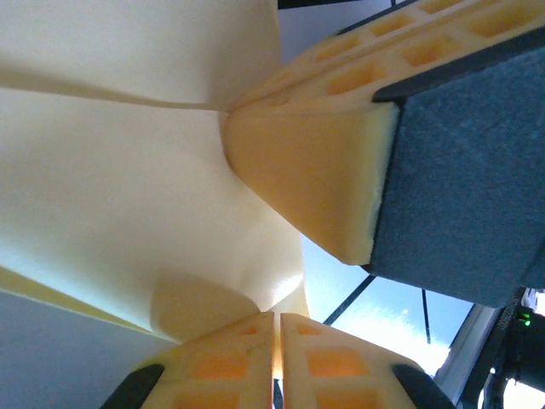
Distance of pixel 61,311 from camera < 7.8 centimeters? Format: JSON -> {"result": true}
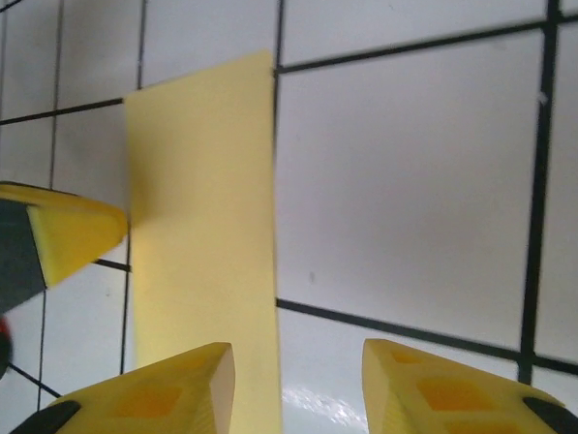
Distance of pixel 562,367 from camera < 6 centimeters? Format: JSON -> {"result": false}
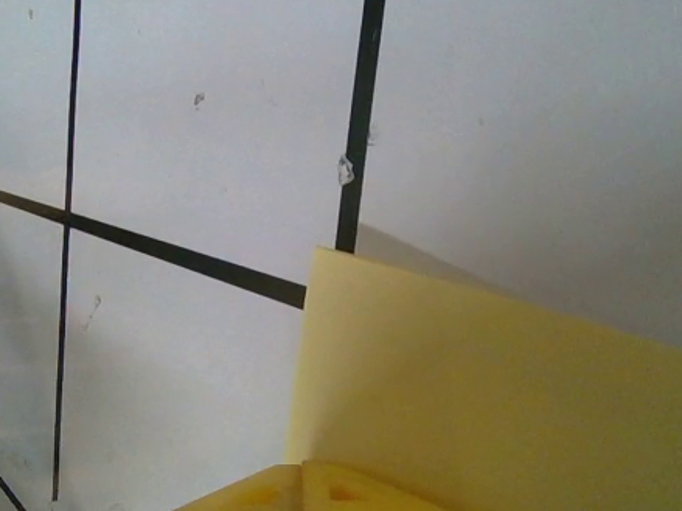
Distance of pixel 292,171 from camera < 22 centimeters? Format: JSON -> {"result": true}
